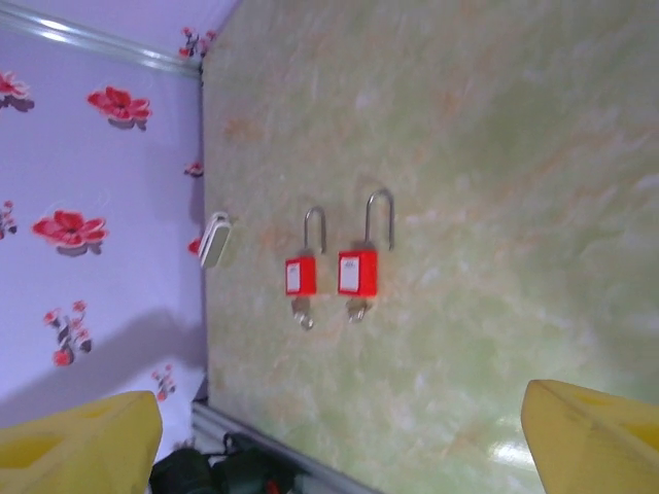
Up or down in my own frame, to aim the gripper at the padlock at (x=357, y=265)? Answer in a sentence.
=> In the tool frame, pointing straight at the padlock at (x=357, y=265) requires the gripper to move down.
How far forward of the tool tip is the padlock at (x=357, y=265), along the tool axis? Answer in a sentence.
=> The forward offset of the padlock at (x=357, y=265) from the gripper's fingertips along the gripper's pointing direction is 27.8 cm.
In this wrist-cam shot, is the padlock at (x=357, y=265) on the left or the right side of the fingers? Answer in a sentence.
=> With respect to the fingers, the padlock at (x=357, y=265) is located on the right.
